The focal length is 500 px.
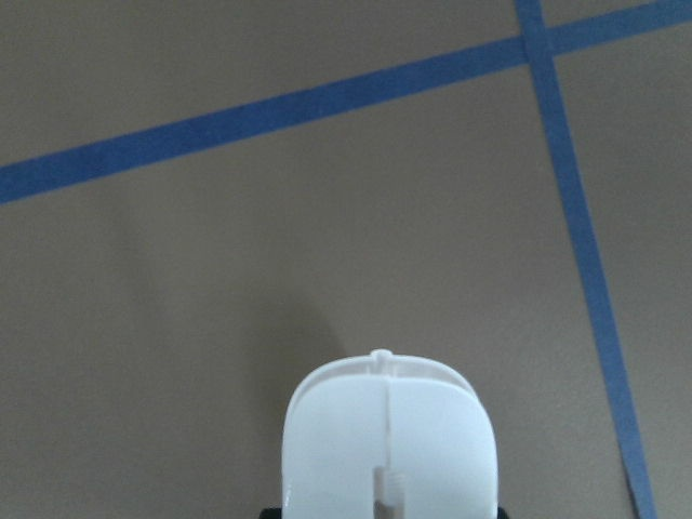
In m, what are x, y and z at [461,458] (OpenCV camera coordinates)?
(0.028, 0.048, 0.123)

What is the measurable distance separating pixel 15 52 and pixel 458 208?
14.5cm

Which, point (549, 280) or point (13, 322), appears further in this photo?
point (549, 280)

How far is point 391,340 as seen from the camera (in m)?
0.174

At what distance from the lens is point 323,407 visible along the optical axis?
0.122m

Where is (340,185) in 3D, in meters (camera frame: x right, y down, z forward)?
(-0.002, -0.025, 0.167)

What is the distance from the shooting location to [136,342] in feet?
0.514

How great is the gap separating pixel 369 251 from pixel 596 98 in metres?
0.105

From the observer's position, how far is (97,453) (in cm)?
15.6

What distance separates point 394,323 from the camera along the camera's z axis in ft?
0.570

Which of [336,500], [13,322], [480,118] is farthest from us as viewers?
[480,118]

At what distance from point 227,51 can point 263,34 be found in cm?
1.3

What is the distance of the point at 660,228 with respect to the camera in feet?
0.647

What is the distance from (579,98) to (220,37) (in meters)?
0.130

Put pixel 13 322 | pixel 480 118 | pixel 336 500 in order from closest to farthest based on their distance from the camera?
pixel 336 500 < pixel 13 322 < pixel 480 118

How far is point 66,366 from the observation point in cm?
15.2

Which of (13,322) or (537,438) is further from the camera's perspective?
(537,438)

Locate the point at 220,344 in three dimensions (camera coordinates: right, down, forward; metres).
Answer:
(-0.041, 0.027, 0.162)

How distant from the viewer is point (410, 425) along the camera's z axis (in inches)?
4.74

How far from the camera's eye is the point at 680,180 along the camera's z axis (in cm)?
19.9

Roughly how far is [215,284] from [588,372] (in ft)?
0.469

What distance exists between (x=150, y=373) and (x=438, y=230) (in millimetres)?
106

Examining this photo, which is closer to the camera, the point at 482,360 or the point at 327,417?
the point at 327,417
